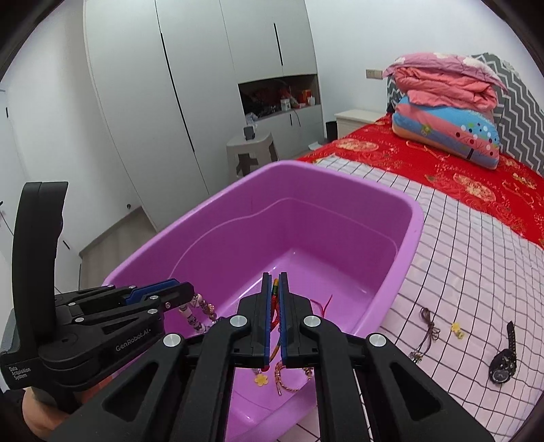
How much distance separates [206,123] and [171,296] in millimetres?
1522

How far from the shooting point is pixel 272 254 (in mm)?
406

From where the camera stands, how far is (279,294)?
10.7 centimetres

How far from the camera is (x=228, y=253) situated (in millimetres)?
332

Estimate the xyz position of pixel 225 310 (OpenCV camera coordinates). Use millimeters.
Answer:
(-86, 142, 351)

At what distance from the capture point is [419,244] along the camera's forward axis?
38.3 cm

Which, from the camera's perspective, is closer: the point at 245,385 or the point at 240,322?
the point at 240,322

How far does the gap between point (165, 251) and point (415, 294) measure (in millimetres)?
417

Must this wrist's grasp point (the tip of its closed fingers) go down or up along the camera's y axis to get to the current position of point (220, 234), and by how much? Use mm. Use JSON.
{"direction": "up", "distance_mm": 33}

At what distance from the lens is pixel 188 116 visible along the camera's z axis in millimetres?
1231

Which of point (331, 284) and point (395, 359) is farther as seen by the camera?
point (331, 284)

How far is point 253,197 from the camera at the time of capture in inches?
12.91

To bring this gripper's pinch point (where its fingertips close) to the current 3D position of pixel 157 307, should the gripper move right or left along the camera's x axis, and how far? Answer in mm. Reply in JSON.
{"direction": "left", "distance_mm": 85}

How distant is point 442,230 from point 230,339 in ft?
1.798

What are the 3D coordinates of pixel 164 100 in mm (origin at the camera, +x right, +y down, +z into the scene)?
(-730, -882, 1057)

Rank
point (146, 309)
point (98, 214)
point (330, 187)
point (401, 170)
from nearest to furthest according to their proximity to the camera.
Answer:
point (146, 309) < point (330, 187) < point (401, 170) < point (98, 214)

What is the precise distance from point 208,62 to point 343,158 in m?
1.249

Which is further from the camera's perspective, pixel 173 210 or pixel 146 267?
pixel 173 210

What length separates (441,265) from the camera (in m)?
0.331

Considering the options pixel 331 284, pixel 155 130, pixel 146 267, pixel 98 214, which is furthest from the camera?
pixel 98 214

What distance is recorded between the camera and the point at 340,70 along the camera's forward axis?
5.136 ft

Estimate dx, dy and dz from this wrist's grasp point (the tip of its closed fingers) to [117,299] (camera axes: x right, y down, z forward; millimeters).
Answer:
(-138, 23, 9)

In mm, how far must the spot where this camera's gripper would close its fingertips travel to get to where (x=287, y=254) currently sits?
298

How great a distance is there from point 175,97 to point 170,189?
0.680 metres

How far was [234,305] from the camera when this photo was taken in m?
0.358

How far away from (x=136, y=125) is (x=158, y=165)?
13.61 inches

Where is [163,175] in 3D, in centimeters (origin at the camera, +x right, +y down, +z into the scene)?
(-79.6, -40.7, 131.7)
